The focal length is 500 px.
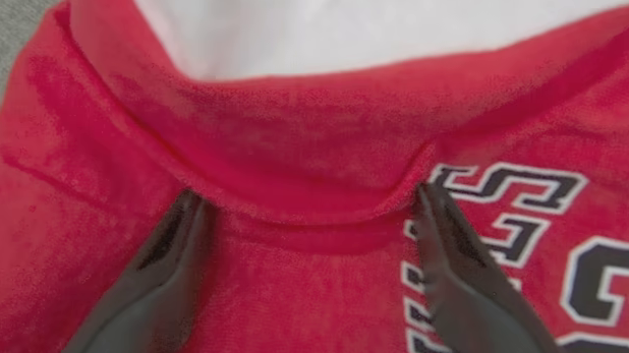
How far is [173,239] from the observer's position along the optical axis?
0.297 feet

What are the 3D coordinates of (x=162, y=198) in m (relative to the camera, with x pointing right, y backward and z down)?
(-0.032, -0.105, 0.005)

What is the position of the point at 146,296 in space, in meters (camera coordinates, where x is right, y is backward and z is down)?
(-0.026, -0.076, 0.018)

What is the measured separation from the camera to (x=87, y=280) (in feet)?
0.315

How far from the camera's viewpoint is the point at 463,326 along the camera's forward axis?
0.079m

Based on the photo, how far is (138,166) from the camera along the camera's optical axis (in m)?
0.104

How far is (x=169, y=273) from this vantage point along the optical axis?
0.268 feet

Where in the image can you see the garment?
(305, 317)

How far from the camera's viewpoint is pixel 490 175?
104mm

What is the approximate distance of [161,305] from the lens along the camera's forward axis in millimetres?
77

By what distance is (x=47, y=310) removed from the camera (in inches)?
3.65
